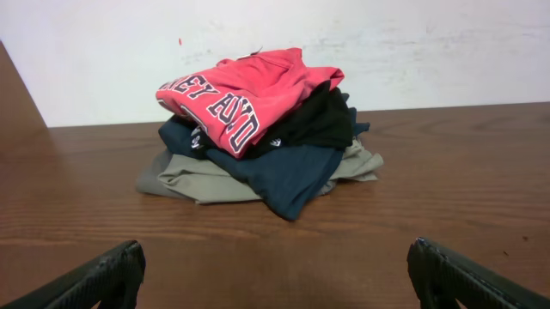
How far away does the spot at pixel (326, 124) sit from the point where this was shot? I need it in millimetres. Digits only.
370
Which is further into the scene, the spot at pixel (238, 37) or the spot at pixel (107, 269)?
spot at pixel (238, 37)
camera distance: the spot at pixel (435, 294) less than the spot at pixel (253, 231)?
yes
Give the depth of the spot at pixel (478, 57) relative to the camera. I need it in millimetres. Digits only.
553
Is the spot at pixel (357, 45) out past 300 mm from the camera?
yes
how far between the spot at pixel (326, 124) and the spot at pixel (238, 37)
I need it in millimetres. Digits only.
289
